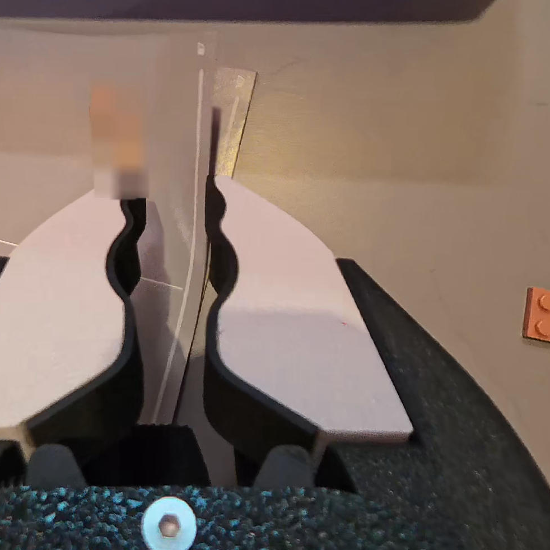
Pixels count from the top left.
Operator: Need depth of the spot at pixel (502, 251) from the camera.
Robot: 17.3 cm
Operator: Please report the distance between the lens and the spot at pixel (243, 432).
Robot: 7.5 cm
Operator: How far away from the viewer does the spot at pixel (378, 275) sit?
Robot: 16.9 cm
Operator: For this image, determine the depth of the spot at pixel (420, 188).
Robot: 17.1 cm
